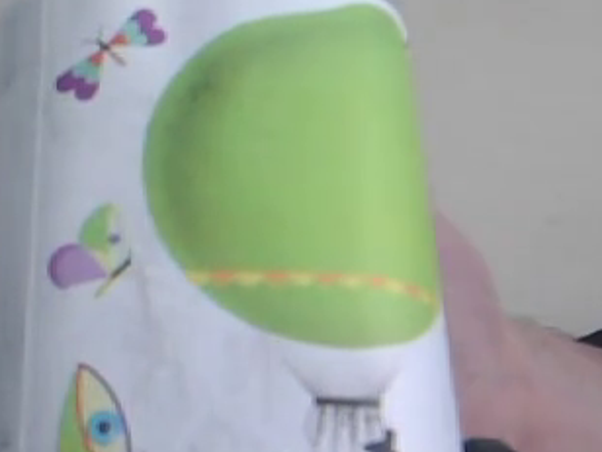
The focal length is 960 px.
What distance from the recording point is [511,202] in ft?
1.362

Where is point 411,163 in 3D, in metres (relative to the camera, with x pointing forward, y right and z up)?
(0.113, 0.013, 0.007)

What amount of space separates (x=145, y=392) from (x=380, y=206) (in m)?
0.033

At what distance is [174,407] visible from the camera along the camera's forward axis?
0.298 ft

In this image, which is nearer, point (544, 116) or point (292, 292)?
point (292, 292)

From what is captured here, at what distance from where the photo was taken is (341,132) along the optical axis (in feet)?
0.347

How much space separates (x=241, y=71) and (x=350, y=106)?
0.013 metres

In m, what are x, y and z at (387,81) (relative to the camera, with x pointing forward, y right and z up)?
(0.114, 0.010, 0.017)

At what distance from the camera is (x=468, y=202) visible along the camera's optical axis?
16.21 inches

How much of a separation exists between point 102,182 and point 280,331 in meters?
0.024

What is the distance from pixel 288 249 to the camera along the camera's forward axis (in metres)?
0.098

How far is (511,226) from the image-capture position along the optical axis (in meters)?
0.409

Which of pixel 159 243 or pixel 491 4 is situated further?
pixel 491 4

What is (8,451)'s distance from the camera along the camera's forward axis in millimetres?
93

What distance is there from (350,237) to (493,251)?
309 mm

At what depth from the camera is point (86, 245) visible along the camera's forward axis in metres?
0.097

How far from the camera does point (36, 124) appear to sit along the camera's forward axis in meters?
0.104

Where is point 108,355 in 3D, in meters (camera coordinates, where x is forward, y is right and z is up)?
(0.093, -0.019, -0.013)

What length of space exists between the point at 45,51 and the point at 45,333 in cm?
3.3
